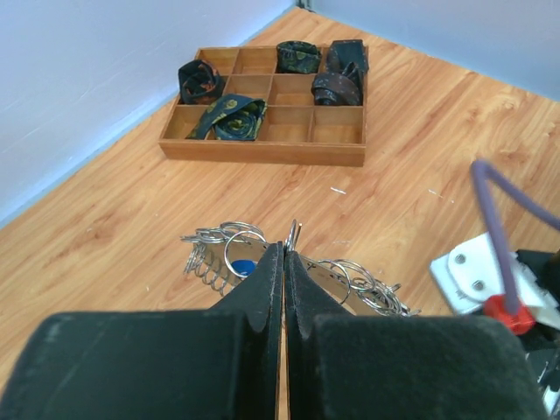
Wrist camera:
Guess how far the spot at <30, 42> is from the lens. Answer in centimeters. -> 50.4cm.
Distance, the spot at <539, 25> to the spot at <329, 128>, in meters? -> Approximately 0.395m.
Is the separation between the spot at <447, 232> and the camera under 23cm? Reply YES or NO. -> NO
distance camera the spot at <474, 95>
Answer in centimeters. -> It's 61.6cm away.
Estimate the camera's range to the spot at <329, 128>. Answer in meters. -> The camera is 0.607m from the spot at <329, 128>.
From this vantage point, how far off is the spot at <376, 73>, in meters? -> Looks like 0.675m.
